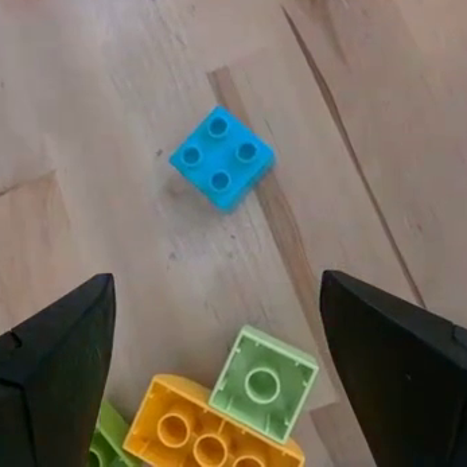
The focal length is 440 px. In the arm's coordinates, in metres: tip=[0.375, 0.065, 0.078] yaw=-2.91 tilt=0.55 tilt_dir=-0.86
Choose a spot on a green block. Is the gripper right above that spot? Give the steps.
Green block: at (264, 378)
Where the gripper would land: (264, 289)
Gap right in the image ~ 0.001 m
Gap up in the image ~ -0.034 m
Image right, in the arm's axes = (cos(yaw), sin(yaw)) = (cos(-2.91), sin(-2.91)) = (-0.973, -0.230)
Image up, in the arm's axes = (-sin(yaw), cos(yaw)) = (0.230, -0.973)
Move = gap right * image right + gap up * image up = 0.001 * (-0.973, -0.230) + (-0.034) * (0.230, -0.973) = (-0.009, 0.033) m
New position = tip + move = (0.375, 0.065) + (-0.009, 0.033) = (0.366, 0.098) m
Length of the move = sqrt((-0.009)**2 + 0.033**2) = 0.034 m
Lined up (within 0.02 m)? 0.034 >= 0.02, so no
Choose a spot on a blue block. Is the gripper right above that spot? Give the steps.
Blue block: at (222, 156)
Where the gripper would land: (264, 289)
Gap right in the image ~ -0.014 m
Gap up in the image ~ 0.054 m
Image right, in the arm's axes = (cos(yaw), sin(yaw)) = (cos(-2.91), sin(-2.91)) = (-0.973, -0.230)
Image up, in the arm's axes = (-sin(yaw), cos(yaw)) = (0.230, -0.973)
Move = gap right * image right + gap up * image up = -0.014 * (-0.973, -0.230) + 0.054 * (0.230, -0.973) = (0.026, -0.049) m
New position = tip + move = (0.375, 0.065) + (0.026, -0.049) = (0.401, 0.016) m
Length of the move = sqrt(0.026**2 + (-0.049)**2) = 0.055 m
Lined up (within 0.02 m)? 0.055 >= 0.02, so no
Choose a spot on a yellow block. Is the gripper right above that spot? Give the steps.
Yellow block: at (194, 434)
Where the gripper would land: (264, 289)
Gap right in the image ~ -0.027 m
Gap up in the image ~ -0.057 m
Image right, in the arm's axes = (cos(yaw), sin(yaw)) = (cos(-2.91), sin(-2.91)) = (-0.973, -0.230)
Image up, in the arm's axes = (-sin(yaw), cos(yaw)) = (0.230, -0.973)
Move = gap right * image right + gap up * image up = -0.027 * (-0.973, -0.230) + (-0.057) * (0.230, -0.973) = (0.013, 0.062) m
New position = tip + move = (0.375, 0.065) + (0.013, 0.062) = (0.388, 0.127) m
Length of the move = sqrt(0.013**2 + 0.062**2) = 0.063 m
Lined up (within 0.02 m)? 0.063 >= 0.02, so no
